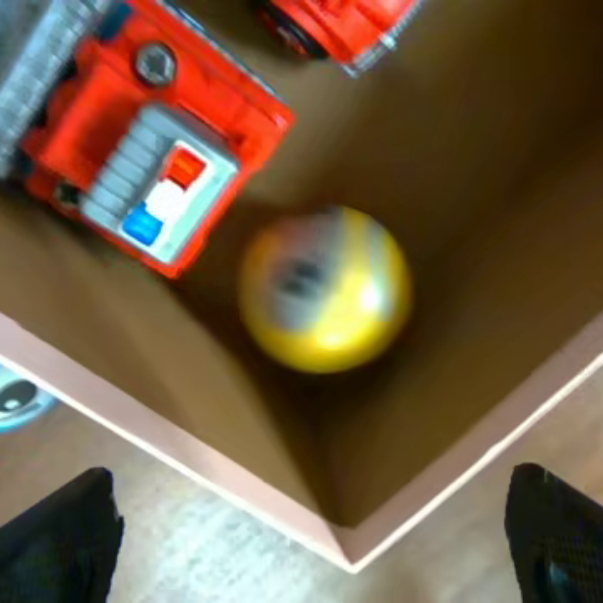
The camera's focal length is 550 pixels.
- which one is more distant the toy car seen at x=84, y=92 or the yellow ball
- the yellow ball
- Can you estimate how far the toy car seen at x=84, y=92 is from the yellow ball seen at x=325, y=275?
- about 85 mm
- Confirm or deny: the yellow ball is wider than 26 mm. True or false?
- true
